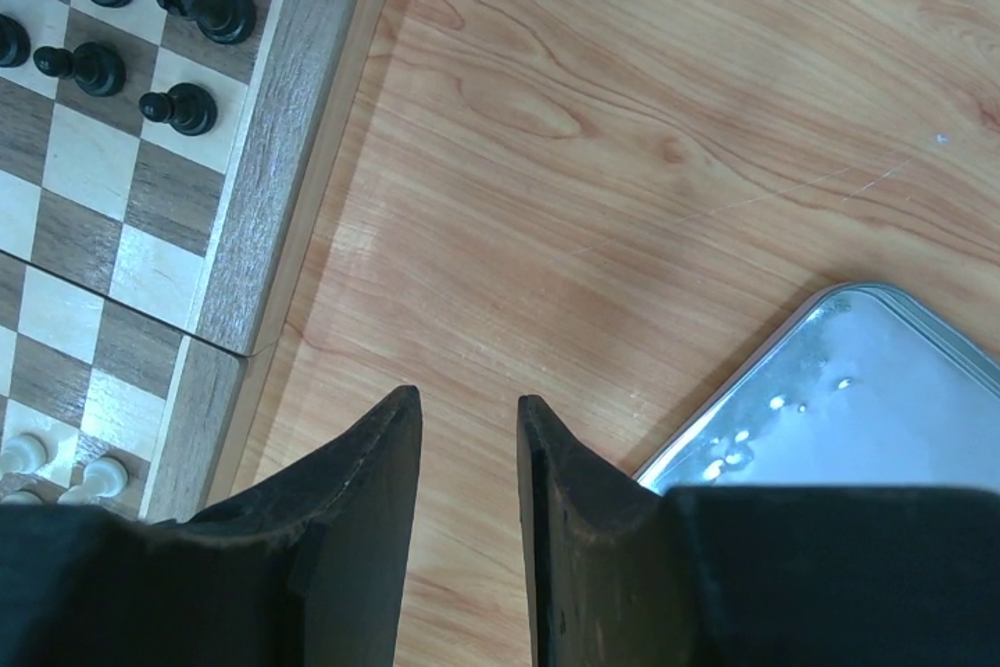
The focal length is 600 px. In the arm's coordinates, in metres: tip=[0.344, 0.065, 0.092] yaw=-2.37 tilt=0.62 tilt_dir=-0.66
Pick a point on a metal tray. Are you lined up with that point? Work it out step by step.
Metal tray: at (870, 402)
Spot straight below the gripper: (496, 324)
Gap right in the image ≈ 0.135 m
Gap up in the image ≈ -0.025 m
Image right, in the arm's axes = (cos(yaw), sin(yaw)) = (cos(-2.37), sin(-2.37)) = (-0.717, -0.697)
Image up, in the arm's axes = (-sin(yaw), cos(yaw)) = (0.697, -0.717)
Move = gap right × image right + gap up × image up = 0.135 × (-0.717, -0.697) + (-0.025) × (0.697, -0.717) = (-0.114, -0.076) m
New position = tip + move = (0.344, 0.065) + (-0.114, -0.076) = (0.230, -0.011) m
Length of the move = √((-0.114)² + (-0.076)²) = 0.137 m
Lined up (within 0.02 m)? 0.137 ≥ 0.02, so no
